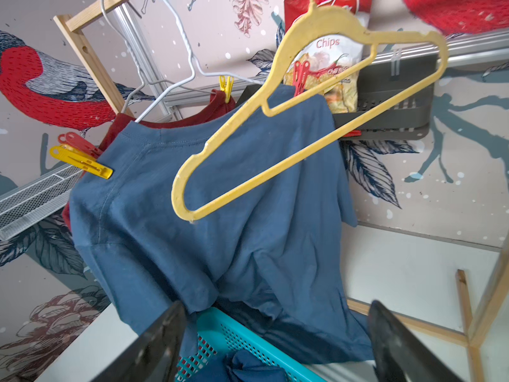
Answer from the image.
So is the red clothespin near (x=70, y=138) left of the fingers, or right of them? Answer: That's left.
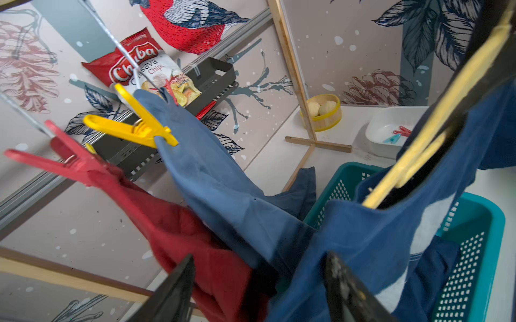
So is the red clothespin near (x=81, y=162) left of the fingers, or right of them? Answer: That's left.
